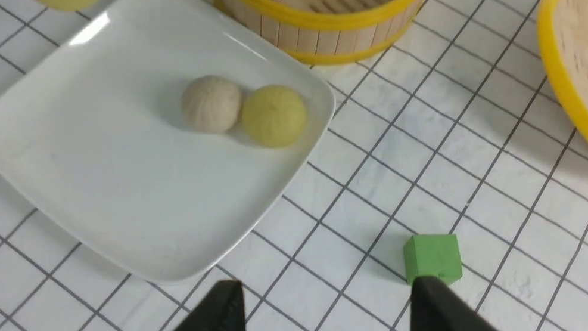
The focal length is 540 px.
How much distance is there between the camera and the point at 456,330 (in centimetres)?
9.4

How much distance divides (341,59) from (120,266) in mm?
275

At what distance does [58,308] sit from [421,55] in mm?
397

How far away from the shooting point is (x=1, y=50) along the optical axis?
1.692 ft

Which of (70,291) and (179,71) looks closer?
(70,291)

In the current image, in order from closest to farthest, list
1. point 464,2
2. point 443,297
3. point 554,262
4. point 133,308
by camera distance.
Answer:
point 443,297, point 133,308, point 554,262, point 464,2

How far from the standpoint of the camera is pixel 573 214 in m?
0.472

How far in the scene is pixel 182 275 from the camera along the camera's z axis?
0.421 m

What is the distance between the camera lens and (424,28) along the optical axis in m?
0.557

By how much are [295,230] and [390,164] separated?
0.350ft

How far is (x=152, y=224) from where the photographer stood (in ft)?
1.451

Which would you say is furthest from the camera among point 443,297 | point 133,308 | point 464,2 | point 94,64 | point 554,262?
point 464,2

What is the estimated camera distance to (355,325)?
0.419 m

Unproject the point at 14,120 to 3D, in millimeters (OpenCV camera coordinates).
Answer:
(-237, -38, 468)

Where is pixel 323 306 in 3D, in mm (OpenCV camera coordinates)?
(23, 111, 424)

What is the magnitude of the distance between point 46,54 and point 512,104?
44.4 cm

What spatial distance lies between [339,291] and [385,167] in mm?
122

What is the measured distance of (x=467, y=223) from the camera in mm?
462

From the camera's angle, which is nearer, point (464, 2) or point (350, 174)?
point (350, 174)

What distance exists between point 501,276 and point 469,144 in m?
0.124

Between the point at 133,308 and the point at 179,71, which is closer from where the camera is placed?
the point at 133,308

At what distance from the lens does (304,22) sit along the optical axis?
478 millimetres

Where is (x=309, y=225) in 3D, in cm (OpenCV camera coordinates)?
(1.3, 5.1, 45.3)
